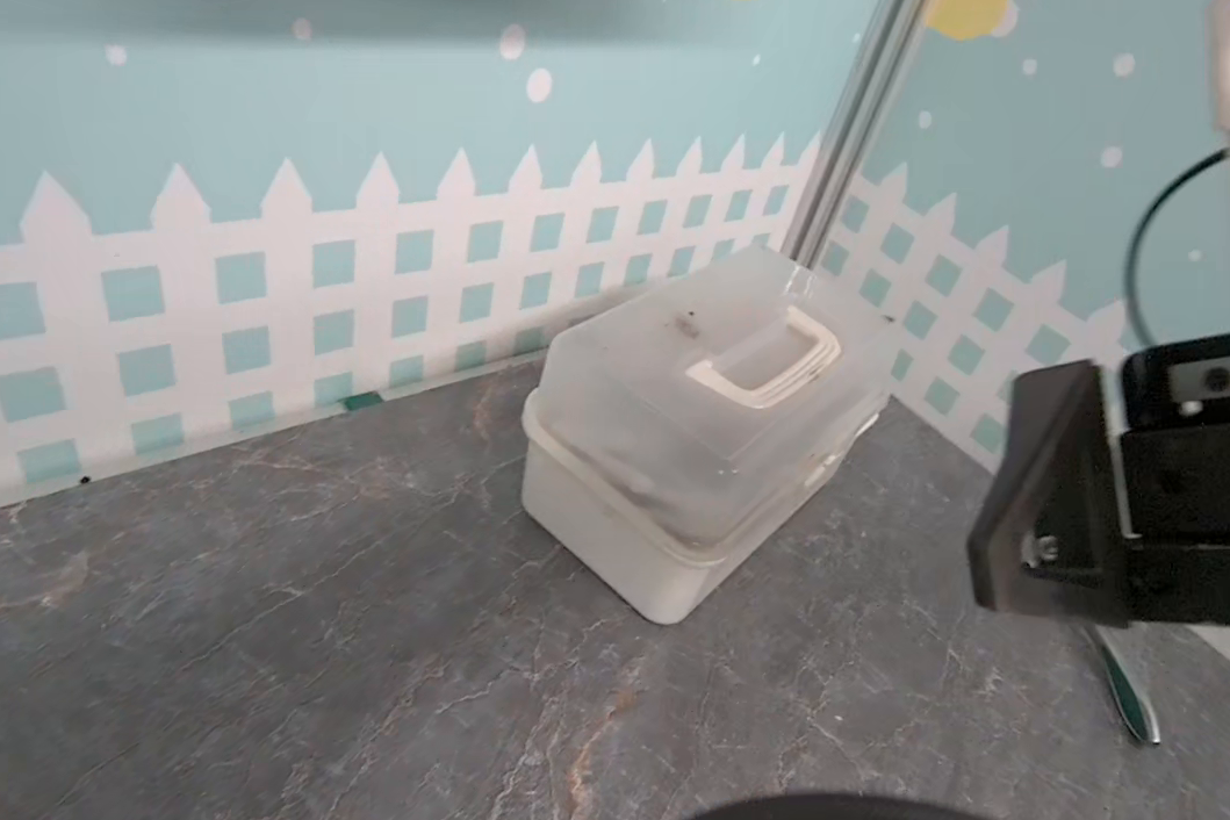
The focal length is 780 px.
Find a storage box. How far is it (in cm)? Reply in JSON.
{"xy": [699, 408], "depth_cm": 44.3}
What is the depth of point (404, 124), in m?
0.498
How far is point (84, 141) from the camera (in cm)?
38.9
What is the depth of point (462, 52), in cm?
49.6
